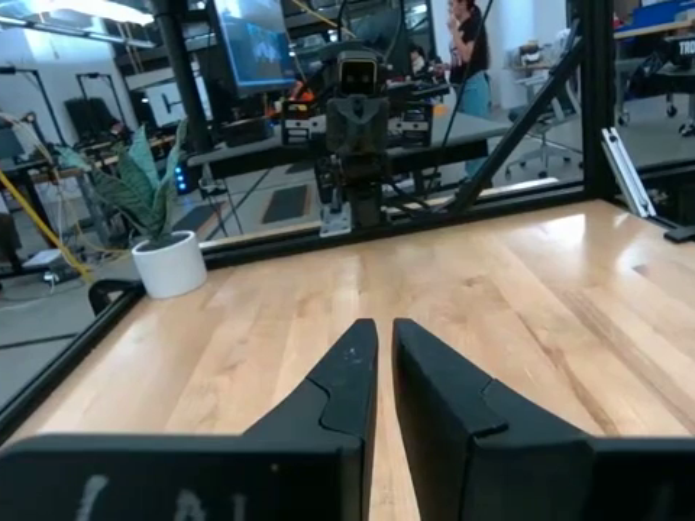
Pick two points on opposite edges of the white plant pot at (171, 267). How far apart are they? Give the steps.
True size ≈ 9.7 cm
Opposite edges: (139, 275), (202, 255)
Size in pixels = √((202 - 139)² + (275 - 255)²) = 66 px
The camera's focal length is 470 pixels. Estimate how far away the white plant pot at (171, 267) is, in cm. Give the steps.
Distance = focal length × true size / size in pixels = 470 × 9.7 / 66 = 69.1 cm
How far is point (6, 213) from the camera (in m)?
4.440
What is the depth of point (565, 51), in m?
0.685
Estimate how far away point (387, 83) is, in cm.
57.5
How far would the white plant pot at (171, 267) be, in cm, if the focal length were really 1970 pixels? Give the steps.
Distance = focal length × true size / size in pixels = 1970 × 9.7 / 66 = 289.5 cm
